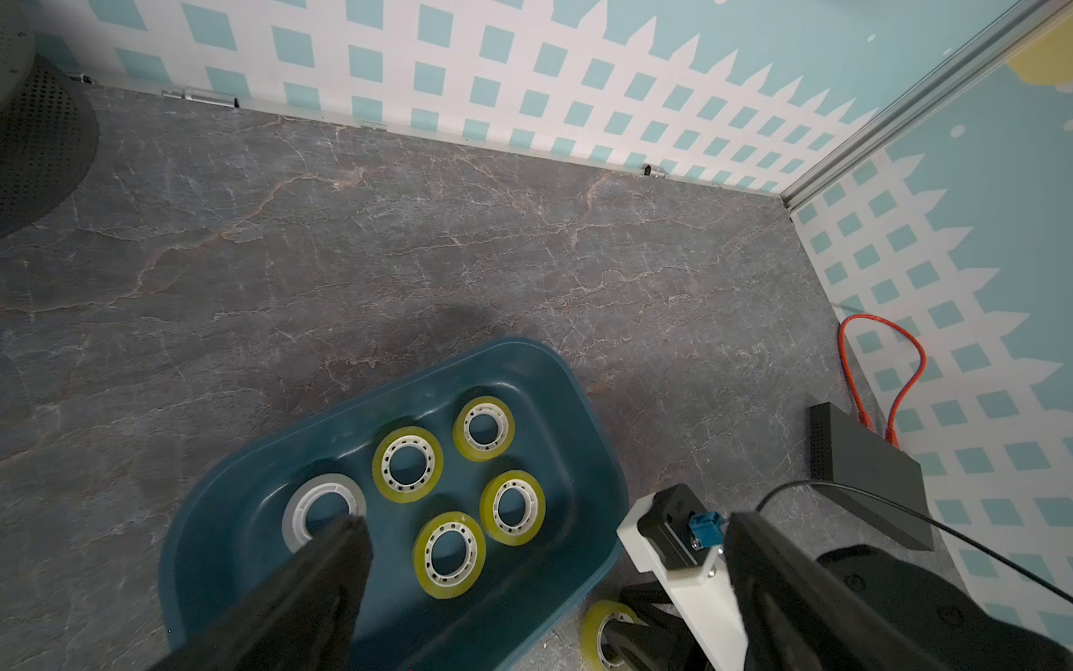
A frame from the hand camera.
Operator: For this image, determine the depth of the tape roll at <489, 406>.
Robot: 0.31 m
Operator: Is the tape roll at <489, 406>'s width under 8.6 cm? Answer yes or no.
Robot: yes
